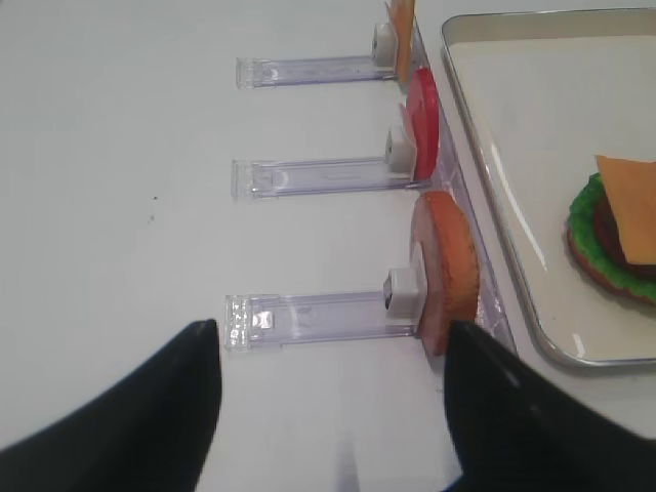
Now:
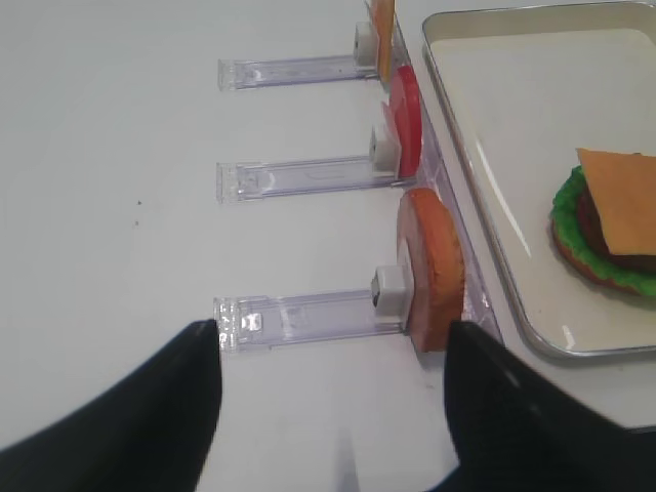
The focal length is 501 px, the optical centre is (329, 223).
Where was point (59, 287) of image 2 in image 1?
[75, 279]
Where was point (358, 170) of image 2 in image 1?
[373, 171]
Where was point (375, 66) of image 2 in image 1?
[393, 67]
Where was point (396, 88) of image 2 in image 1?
[413, 90]
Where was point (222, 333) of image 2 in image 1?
[234, 330]
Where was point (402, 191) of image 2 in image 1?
[417, 193]
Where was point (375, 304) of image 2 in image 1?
[387, 306]
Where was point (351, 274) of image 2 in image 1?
[363, 275]
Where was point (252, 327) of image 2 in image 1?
[263, 325]
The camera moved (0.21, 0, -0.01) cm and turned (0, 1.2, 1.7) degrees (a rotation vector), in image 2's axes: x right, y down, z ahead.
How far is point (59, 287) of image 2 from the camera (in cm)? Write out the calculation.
In image 1: (75, 279)
Lens distortion: small
Without the rotation = (75, 279) rotated by (0, -1.2, -1.7) degrees = (63, 287)
Disparity in x = 63 - 59 = 4 px, too small to triangulate
Depth ≈ 35.6 cm
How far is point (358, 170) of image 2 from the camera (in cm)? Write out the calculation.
In image 1: (373, 171)
Lens distortion: small
Without the rotation = (373, 171) rotated by (0, -1.2, -1.7) degrees = (361, 170)
Disparity in x = 361 - 358 = 3 px, too small to triangulate
Depth ≈ 41.7 cm
